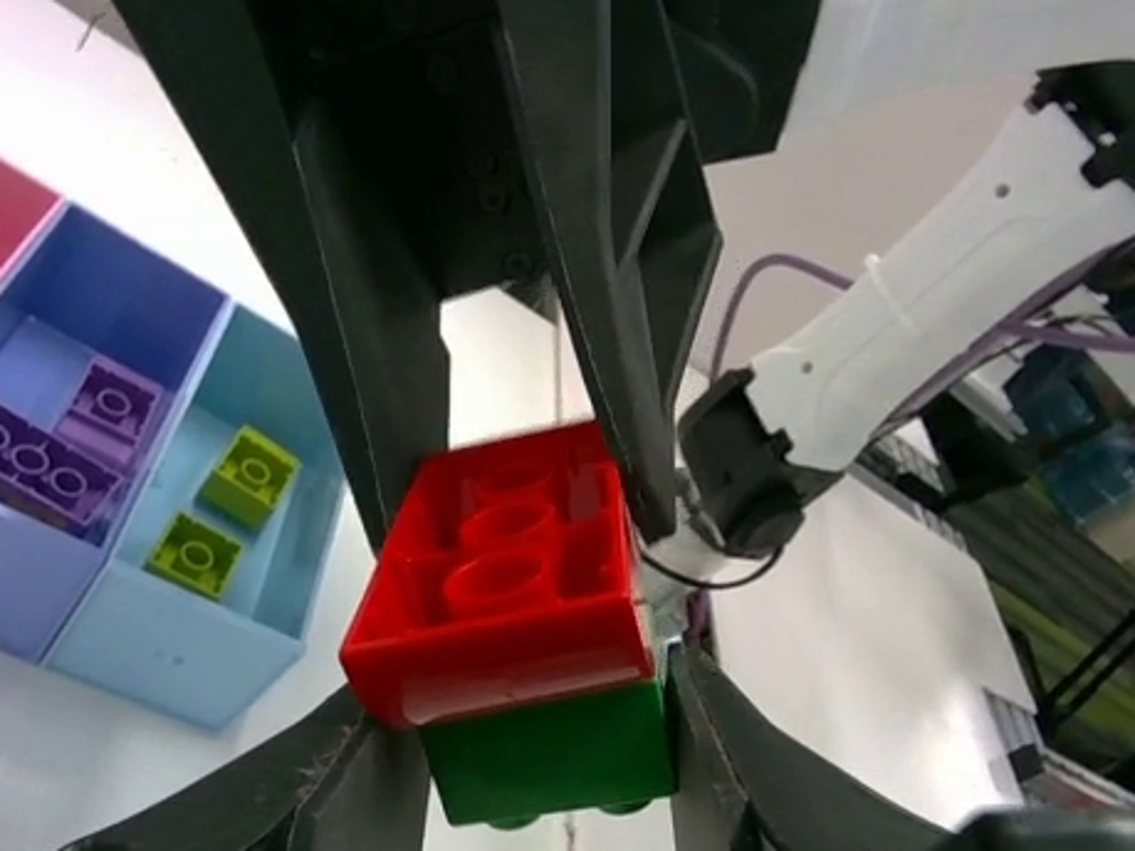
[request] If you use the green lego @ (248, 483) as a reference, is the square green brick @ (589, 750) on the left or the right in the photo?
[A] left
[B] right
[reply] [B] right
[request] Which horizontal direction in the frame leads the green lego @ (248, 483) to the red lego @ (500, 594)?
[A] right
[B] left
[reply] [A] right
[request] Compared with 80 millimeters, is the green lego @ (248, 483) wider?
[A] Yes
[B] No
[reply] [B] No
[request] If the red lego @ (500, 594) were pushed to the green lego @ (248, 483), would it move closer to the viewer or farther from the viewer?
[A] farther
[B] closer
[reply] [A] farther
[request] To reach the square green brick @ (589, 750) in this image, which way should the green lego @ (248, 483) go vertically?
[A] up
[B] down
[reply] [B] down
